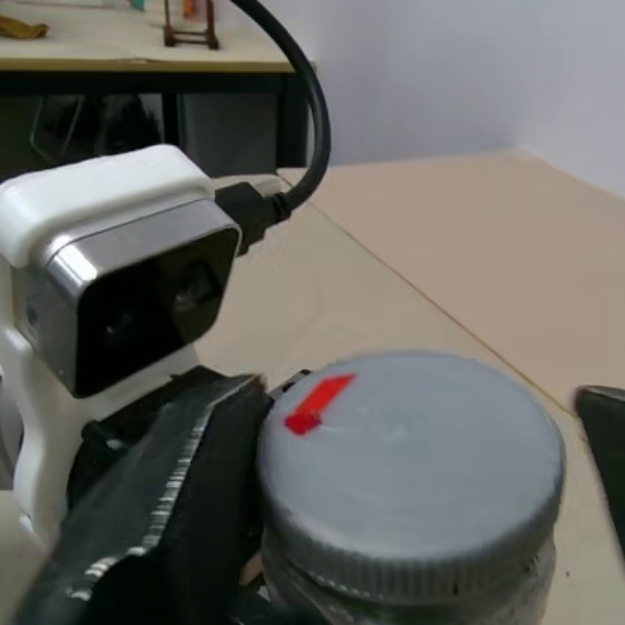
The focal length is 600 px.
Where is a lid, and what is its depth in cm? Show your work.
Location: (412, 489)
Edge pixels: (261, 478), (562, 478)
Size in pixels = 562 - 261 = 301 px
True size ≈ 4.2 cm
Distance from the camera = focal length * true size / size in pixels = 600 * 4.2 / 301 = 8.4 cm
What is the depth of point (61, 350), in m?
0.125
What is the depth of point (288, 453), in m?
0.086
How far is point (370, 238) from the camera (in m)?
0.545
